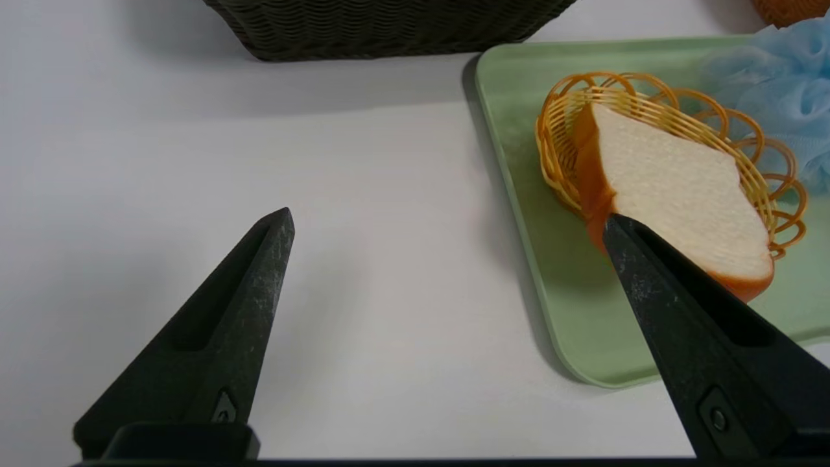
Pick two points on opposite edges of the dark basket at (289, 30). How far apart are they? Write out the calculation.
Physical span ≈ 22.3 cm
Opposite edges: (233, 30), (536, 30)
Apparent span = 536 - 233 = 303 px
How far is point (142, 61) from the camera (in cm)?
29.7
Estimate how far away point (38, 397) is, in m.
0.21
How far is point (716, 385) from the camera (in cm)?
7.7
